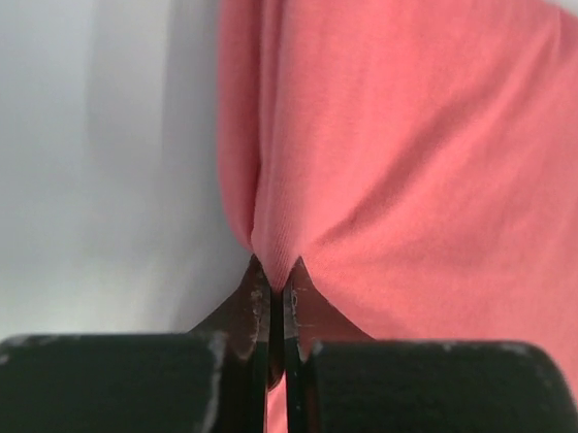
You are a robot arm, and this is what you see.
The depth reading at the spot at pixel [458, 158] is 18.1 cm.
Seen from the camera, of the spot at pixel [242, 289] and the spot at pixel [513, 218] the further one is the spot at pixel [513, 218].
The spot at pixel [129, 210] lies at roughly 14.0 cm from the camera.
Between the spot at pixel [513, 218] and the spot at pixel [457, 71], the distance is 8.2 cm.
